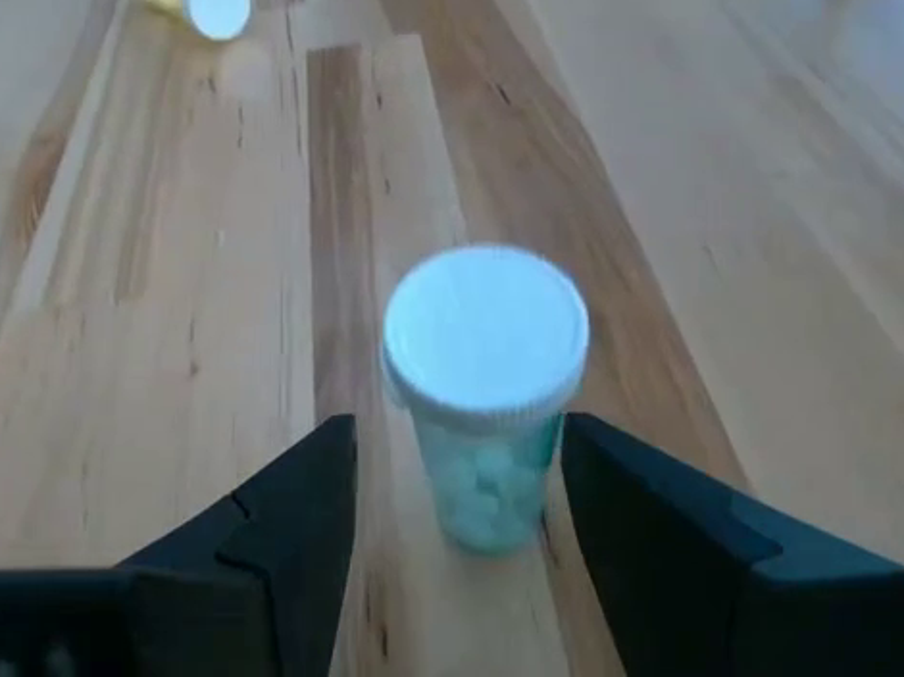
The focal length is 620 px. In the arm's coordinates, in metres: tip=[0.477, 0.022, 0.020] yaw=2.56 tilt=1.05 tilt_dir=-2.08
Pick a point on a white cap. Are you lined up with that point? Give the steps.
White cap: at (485, 401)
Spot straight below the gripper: (470, 438)
Gap right in the picture: about 0.003 m
Gap up in the picture: about -0.015 m (as if seen from straight overhead; perspective puts the point's pixel above the landing spot)
Picture right, in the arm's axes = (cos(yaw), sin(yaw)) = (cos(2.56), sin(2.56)) = (-0.836, 0.549)
Picture up, in the arm's axes = (-sin(yaw), cos(yaw)) = (-0.549, -0.836)
Move = gap right * picture right + gap up * picture up = 0.003 * (-0.836, 0.549) + (-0.015) * (-0.549, -0.836) = (0.006, 0.014) m
New position = tip + move = (0.477, 0.022) + (0.006, 0.014) = (0.483, 0.036) m
Distance to move = sqrt(0.006^2 + 0.014^2) = 0.015 m
Lined up (within 0.02 m)? 0.015 < 0.02, so yes
